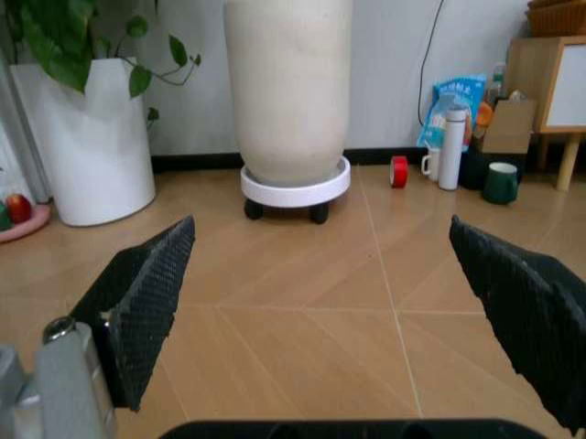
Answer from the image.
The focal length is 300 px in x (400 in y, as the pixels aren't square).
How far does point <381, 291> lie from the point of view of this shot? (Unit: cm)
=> 69.3 centimeters
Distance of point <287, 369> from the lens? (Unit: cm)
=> 54.1 centimeters
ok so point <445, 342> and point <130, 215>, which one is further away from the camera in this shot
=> point <130, 215>
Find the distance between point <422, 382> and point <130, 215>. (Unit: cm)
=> 105.4 centimeters
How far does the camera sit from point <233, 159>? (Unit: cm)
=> 144.6 centimeters
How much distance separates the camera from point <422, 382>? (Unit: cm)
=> 50.3 centimeters
